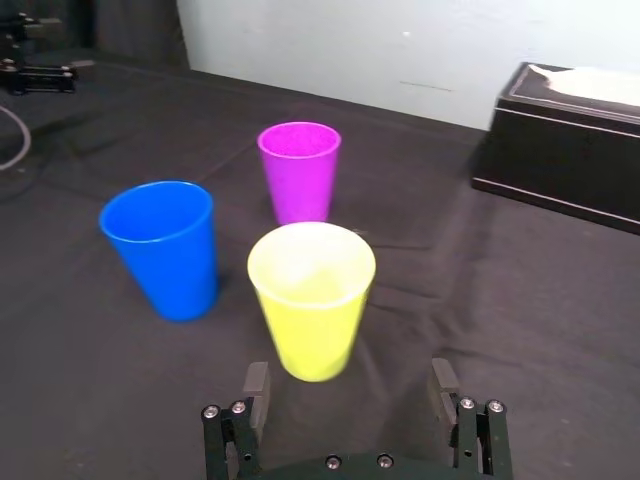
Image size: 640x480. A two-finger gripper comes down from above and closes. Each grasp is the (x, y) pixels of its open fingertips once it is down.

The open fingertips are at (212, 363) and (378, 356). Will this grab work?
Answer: No

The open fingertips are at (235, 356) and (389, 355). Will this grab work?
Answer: No

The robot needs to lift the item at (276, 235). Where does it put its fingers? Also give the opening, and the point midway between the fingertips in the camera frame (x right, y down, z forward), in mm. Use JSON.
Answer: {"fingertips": [[236, 299], [387, 295]], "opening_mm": 87, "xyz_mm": [-7, 29, 226]}

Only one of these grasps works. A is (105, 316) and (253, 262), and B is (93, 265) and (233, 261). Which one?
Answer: B

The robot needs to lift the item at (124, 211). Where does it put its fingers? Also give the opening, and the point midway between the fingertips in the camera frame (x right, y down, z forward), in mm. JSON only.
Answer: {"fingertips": [[99, 266], [233, 227]], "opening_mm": 86, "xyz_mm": [-100, 0, 256]}

